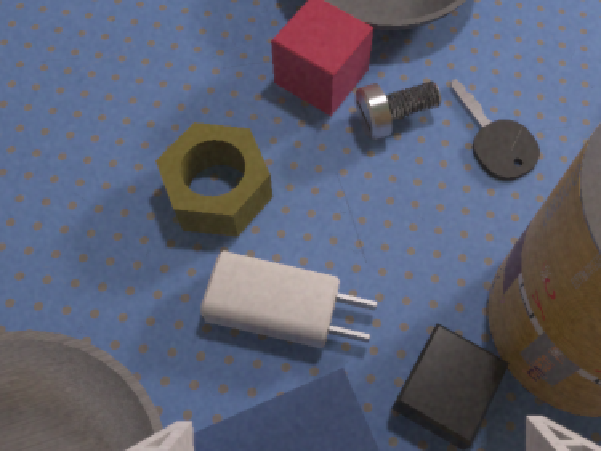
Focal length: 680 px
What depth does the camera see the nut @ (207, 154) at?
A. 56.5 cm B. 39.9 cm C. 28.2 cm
C
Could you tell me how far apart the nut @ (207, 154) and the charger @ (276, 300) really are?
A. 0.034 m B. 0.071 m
B
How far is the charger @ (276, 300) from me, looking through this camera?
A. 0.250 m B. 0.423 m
A
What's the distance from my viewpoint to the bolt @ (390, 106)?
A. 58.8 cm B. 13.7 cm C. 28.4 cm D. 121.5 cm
C
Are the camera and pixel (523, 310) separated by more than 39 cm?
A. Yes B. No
B
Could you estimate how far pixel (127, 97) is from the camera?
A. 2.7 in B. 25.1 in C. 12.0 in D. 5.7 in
C
